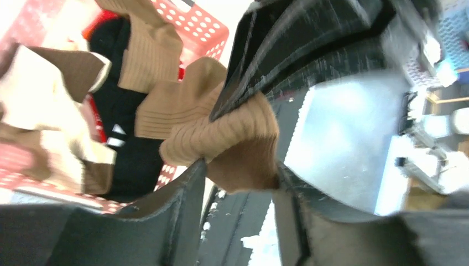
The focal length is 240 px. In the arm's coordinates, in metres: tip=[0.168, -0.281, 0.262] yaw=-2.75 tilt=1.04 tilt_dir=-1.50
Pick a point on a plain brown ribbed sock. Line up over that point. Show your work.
Plain brown ribbed sock: pixel (152, 54)
Going straight down, the gripper lands at: (238, 164)
Error right in the picture ≈ -0.027 m
Error up in the picture ≈ 0.144 m
Picture right, in the arm's axes = (cos(yaw), sin(yaw)) = (cos(-2.75), sin(-2.75)) = (-0.924, -0.382)
Picture up, in the arm's axes = (-sin(yaw), cos(yaw)) = (0.382, -0.924)
Move = error right × picture right + error up × picture up = -0.027 × (-0.924, -0.382) + 0.144 × (0.382, -0.924) = (0.080, -0.123) m
Target = tip + move = (0.168, -0.281) + (0.080, -0.123) = (0.248, -0.404) m
Length of the move = √(0.080² + (-0.123)²) = 0.147 m
Lined up before the move (within 0.02 m)? 0.147 ≥ 0.02, so no
